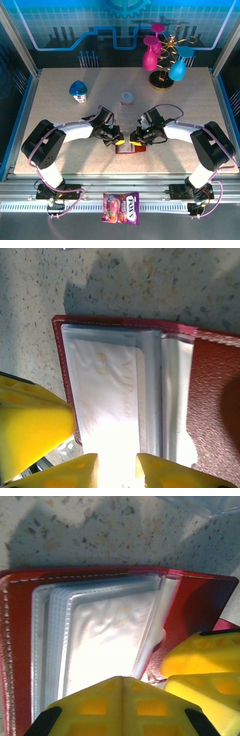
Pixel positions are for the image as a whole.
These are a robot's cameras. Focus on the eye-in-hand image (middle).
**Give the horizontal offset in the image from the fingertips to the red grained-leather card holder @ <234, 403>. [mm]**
41 mm right

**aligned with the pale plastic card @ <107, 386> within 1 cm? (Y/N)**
N

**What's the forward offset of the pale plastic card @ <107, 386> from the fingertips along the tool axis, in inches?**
1.3 in

